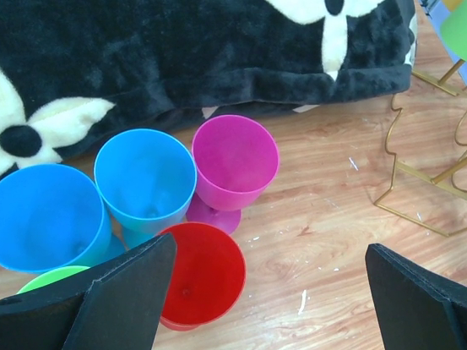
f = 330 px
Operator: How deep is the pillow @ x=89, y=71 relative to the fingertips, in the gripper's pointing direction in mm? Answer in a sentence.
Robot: That'd be 200 mm.
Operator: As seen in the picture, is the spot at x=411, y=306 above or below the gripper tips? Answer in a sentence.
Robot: The spot at x=411, y=306 appears below the gripper tips in the picture.
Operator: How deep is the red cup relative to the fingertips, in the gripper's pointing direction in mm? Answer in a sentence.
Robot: That'd be 74 mm.
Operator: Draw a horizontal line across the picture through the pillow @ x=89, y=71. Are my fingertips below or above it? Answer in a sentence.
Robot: In the picture, the fingertips are below the pillow @ x=89, y=71.
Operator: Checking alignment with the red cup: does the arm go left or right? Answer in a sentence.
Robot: Pretty sure it's left.
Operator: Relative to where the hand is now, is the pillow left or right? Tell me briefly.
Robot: Left.
